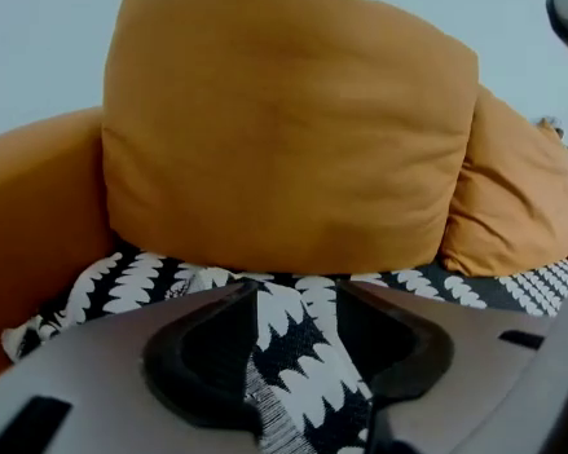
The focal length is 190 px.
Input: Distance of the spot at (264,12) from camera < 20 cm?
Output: yes
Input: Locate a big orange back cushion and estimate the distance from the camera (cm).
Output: (287,118), 14.6 cm
